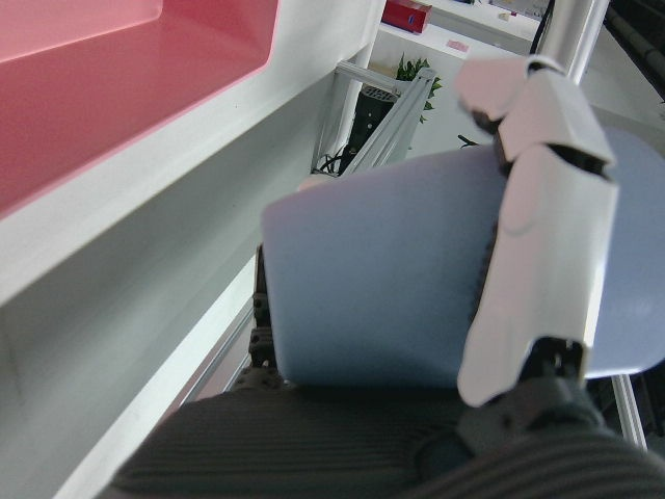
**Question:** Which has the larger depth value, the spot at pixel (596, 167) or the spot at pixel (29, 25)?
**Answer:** the spot at pixel (29, 25)

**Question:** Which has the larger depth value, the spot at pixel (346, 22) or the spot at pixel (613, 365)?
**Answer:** the spot at pixel (346, 22)

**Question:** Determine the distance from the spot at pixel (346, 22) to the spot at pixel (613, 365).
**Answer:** 100.3 cm

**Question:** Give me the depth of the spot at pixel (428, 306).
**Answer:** 10.1 cm

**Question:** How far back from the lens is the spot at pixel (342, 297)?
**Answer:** 10.3 cm

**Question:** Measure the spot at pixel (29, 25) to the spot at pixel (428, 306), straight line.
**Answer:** 32.6 cm

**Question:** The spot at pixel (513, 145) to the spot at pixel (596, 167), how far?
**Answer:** 1.4 cm

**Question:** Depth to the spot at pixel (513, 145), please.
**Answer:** 8.8 cm

